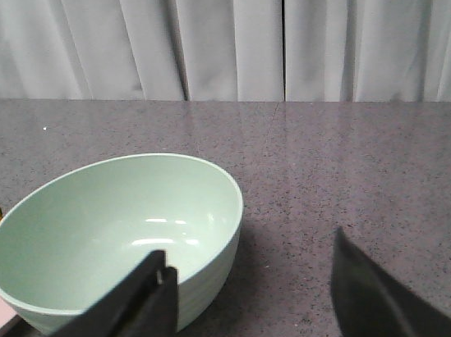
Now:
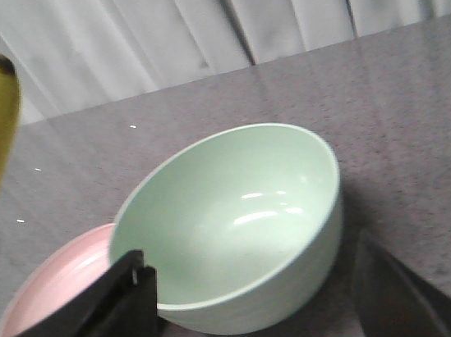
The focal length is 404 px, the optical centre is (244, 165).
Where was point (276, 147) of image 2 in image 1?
[189, 178]
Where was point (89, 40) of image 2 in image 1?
[25, 32]
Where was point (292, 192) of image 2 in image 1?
[194, 224]
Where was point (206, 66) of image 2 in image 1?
[139, 89]
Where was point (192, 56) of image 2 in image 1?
[129, 76]
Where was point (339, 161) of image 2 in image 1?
[244, 206]
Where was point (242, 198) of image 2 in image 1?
[146, 221]
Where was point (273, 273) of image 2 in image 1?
hidden
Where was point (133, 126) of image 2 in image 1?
[45, 128]
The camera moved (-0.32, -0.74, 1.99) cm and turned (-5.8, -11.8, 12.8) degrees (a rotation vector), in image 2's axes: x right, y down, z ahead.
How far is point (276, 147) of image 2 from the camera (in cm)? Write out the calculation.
Same point in image 1: (189, 178)
Lens distortion: small
With the camera's turn undone = (189, 178) rotated by (5.8, 11.8, -12.8) degrees = (272, 140)
Disparity in y = 140 - 147 = -7 px, too small to triangulate
Depth ~ 38.2 cm
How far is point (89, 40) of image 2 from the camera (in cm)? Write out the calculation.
Same point in image 1: (25, 32)
Lens distortion: small
With the camera's turn undone = (25, 32) rotated by (5.8, 11.8, -12.8) degrees = (92, 40)
Disparity in x = 92 - 89 = 3 px, too small to triangulate
Depth ~ 83.0 cm
